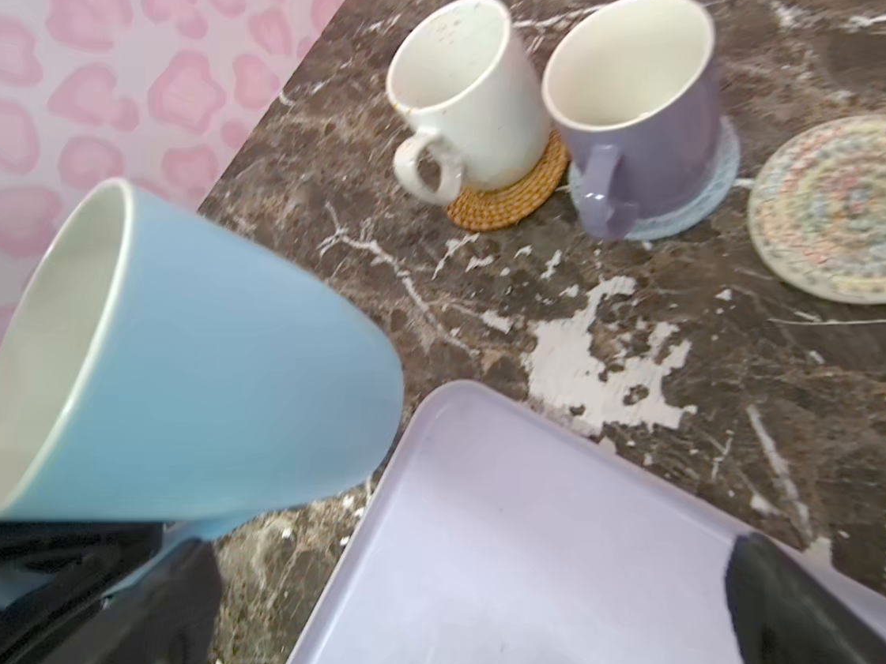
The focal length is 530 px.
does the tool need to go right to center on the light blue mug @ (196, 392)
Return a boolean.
false

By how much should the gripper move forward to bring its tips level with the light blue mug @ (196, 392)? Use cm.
4 centimetres

